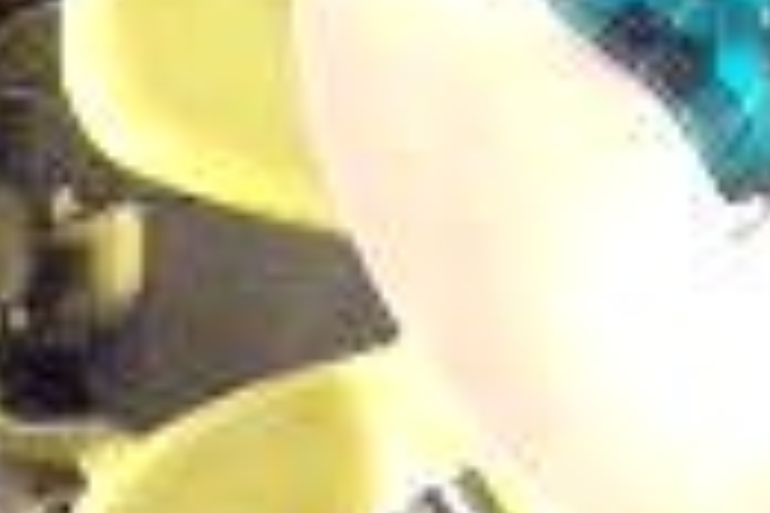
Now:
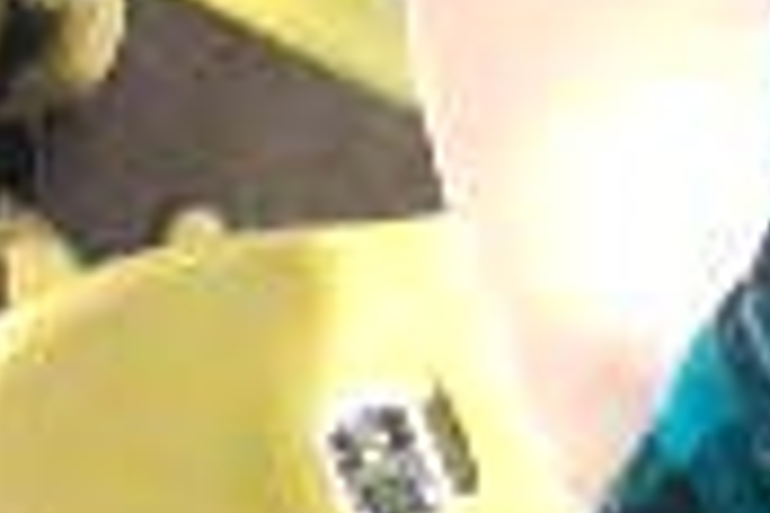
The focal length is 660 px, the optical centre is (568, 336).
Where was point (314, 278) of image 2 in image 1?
[343, 403]
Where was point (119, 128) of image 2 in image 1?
[160, 342]
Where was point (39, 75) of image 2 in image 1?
[79, 301]
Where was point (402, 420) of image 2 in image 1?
[440, 496]
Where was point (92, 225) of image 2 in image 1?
[153, 426]
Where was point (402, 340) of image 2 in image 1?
[425, 436]
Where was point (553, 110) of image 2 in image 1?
[413, 206]
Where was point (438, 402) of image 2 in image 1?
[465, 474]
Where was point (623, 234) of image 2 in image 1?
[460, 259]
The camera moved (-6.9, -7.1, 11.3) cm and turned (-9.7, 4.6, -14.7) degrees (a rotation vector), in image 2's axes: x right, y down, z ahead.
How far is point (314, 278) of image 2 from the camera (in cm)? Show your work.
Match in image 1: (343, 403)
Lens distortion: too large to triangulate
Depth by eye ≈ 63.8 cm
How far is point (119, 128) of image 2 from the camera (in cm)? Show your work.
Match in image 1: (160, 342)
Lens distortion: too large to triangulate
Depth by eye ≈ 201.0 cm
